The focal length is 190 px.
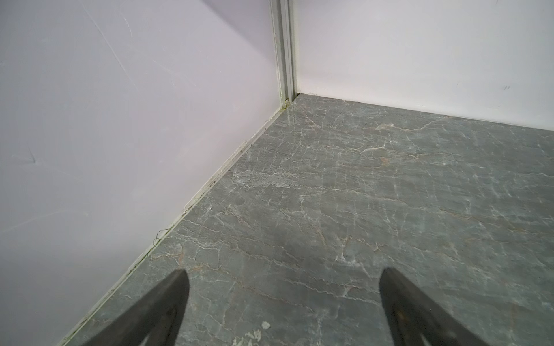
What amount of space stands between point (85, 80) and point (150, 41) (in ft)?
0.267

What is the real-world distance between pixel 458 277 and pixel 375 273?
2.93 inches

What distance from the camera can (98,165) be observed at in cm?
22.0

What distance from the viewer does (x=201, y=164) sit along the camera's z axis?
339 mm

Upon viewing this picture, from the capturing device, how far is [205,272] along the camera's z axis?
0.218 meters

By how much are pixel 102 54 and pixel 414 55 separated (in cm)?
46.0

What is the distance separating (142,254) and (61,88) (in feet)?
0.700

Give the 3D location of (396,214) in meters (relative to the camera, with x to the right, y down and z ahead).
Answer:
(0.141, 0.050, 0.237)

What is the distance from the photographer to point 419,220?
0.228 meters

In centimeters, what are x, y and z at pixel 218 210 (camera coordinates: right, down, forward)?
(-8.7, 5.2, 27.4)

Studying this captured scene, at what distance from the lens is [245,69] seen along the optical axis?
375 mm

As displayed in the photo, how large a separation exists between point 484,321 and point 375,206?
12.4cm

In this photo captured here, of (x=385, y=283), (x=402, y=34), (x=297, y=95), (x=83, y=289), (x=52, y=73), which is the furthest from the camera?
(x=297, y=95)

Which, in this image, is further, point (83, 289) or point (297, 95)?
point (297, 95)

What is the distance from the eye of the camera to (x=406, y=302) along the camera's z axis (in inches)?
2.98

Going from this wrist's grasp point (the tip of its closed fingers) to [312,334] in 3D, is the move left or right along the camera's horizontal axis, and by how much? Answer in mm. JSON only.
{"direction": "right", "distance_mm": 29}

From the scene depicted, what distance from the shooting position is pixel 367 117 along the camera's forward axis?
38.1 cm

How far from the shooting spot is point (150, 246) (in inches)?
11.63

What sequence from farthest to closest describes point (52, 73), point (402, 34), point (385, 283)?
1. point (402, 34)
2. point (52, 73)
3. point (385, 283)

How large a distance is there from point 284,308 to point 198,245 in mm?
125

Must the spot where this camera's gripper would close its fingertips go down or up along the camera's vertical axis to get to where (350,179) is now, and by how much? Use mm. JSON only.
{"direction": "up", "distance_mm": 39}

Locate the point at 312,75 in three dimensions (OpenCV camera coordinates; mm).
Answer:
(77, -215, 471)

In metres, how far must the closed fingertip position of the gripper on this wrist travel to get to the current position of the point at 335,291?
0.126

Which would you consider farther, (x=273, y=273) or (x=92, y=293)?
(x=92, y=293)

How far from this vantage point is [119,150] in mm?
233

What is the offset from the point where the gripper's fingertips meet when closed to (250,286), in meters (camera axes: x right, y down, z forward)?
(-0.030, 0.062, 0.109)

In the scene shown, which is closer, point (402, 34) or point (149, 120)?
point (149, 120)
